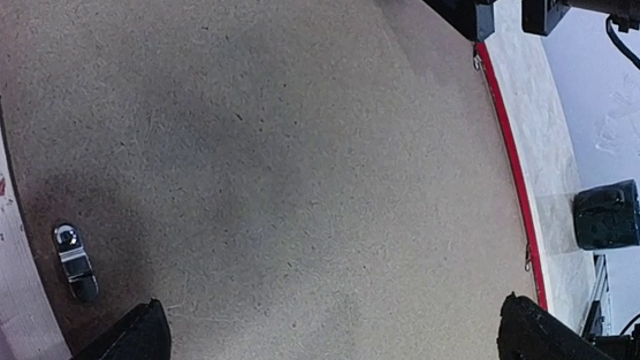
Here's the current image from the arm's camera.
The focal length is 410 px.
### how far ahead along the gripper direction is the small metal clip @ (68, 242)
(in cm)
approx. 0.9 cm

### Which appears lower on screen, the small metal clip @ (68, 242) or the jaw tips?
the jaw tips

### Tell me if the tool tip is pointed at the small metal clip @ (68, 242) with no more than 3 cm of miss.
nope

